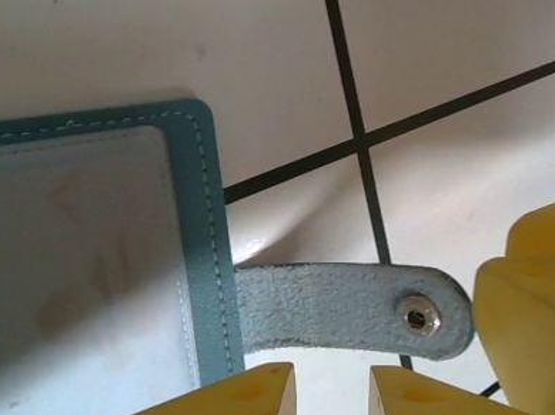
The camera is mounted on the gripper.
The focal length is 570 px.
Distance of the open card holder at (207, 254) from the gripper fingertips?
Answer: about 4.5 cm
